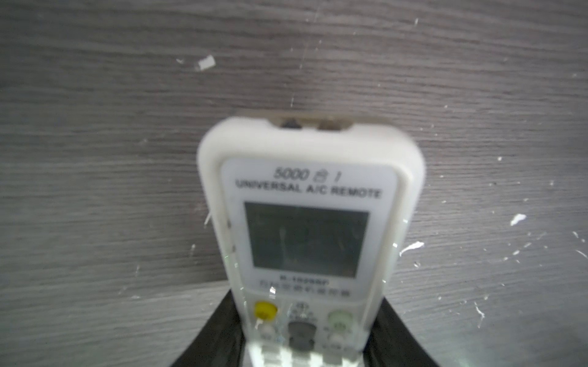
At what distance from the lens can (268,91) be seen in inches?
3.12

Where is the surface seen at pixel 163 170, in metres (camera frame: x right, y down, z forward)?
(-0.054, -0.002, 0.081)

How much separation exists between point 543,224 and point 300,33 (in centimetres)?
19.4

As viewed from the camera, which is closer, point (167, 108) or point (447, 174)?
point (167, 108)

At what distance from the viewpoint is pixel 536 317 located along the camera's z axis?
0.178 metres

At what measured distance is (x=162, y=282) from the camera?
0.097 metres

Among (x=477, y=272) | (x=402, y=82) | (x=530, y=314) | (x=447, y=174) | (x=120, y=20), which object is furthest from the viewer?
(x=530, y=314)

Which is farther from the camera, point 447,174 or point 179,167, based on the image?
point 447,174

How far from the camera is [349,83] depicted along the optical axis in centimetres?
8.4

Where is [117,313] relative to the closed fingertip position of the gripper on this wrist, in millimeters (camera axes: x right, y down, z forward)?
(-87, 11, 4)

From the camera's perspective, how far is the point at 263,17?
0.235 feet

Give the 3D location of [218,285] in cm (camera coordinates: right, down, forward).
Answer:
(-4.2, 5.2, 10.4)

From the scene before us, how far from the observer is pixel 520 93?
0.336ft

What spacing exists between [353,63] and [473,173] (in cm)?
8.9

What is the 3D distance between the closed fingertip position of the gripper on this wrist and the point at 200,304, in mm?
53

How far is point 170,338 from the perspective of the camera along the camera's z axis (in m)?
0.109

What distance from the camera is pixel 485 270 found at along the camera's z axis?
0.142 metres

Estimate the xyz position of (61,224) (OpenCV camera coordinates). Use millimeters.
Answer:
(-94, 18, 80)

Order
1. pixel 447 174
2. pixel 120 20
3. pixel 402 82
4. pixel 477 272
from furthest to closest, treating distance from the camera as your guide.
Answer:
1. pixel 477 272
2. pixel 447 174
3. pixel 402 82
4. pixel 120 20

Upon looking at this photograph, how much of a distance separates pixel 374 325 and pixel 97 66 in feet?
0.392

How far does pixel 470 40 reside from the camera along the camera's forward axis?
89 mm

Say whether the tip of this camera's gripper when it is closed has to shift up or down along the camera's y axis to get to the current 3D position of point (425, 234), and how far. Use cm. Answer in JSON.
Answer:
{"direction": "up", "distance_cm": 1.8}

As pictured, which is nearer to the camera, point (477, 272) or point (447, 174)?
point (447, 174)

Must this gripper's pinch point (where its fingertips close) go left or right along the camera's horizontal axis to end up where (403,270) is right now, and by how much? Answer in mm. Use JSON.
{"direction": "right", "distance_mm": 64}

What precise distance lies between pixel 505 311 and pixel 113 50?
0.928ft

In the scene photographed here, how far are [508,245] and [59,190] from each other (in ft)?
0.793

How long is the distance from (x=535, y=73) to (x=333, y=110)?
0.342 feet
